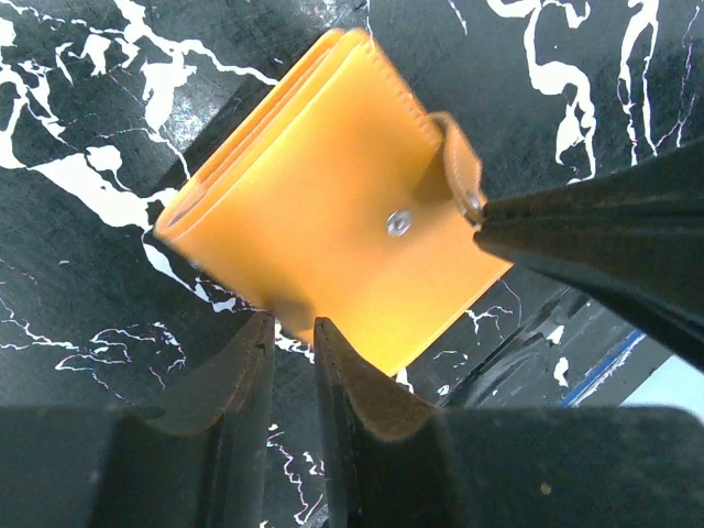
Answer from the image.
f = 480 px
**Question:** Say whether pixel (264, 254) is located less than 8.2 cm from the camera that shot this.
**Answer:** nope

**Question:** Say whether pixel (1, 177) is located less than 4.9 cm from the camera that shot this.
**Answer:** nope

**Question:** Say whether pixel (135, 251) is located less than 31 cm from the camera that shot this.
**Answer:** yep

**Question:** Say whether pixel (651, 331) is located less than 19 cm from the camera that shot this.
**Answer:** yep

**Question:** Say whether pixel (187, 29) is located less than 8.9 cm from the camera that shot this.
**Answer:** nope

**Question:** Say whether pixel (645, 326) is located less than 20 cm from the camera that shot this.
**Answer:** yep

